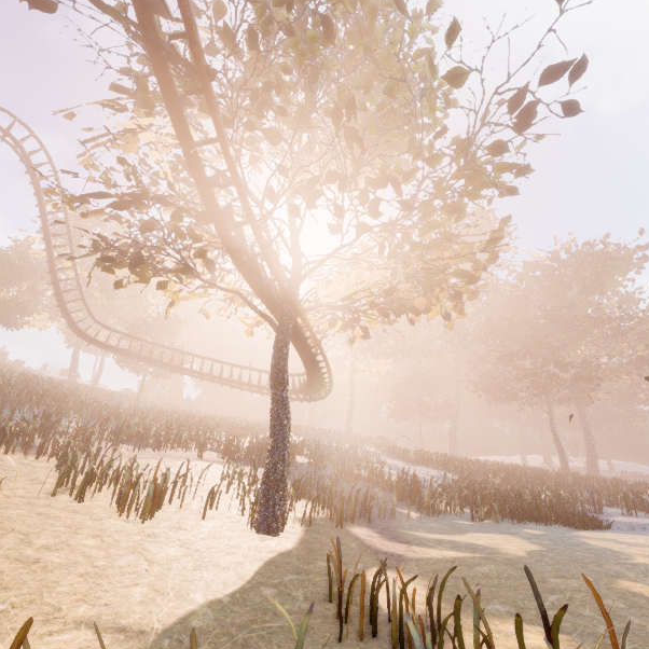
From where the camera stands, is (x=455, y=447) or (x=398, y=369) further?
(x=398, y=369)

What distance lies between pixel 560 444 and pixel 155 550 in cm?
4878

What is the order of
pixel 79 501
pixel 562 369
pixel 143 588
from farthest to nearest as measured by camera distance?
pixel 562 369 → pixel 79 501 → pixel 143 588

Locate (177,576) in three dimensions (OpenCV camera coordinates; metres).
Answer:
(-2.64, 4.52, 6.23)

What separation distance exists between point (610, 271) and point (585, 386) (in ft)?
61.2

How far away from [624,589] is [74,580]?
1026 cm

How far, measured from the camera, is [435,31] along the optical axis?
35.6 feet

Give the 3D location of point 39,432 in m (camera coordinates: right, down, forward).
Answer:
(-12.67, 4.81, 15.44)

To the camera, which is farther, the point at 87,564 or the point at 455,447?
the point at 455,447

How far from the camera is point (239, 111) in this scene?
1242cm

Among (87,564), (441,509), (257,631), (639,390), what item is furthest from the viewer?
(639,390)

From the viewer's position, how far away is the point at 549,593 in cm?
672

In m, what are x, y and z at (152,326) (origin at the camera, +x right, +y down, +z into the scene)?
(-20.07, 0.18, 40.45)

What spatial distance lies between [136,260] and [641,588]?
14472 millimetres

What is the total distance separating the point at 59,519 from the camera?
7844 millimetres

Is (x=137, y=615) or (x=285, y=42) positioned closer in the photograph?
(x=137, y=615)

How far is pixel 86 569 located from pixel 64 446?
6777 mm

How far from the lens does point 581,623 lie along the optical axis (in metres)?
5.55

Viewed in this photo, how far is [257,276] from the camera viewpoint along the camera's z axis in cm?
1028

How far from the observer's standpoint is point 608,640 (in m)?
5.03

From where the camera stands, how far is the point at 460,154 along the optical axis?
10.3 m

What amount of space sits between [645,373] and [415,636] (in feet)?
216

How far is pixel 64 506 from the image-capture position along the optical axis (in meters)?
8.61
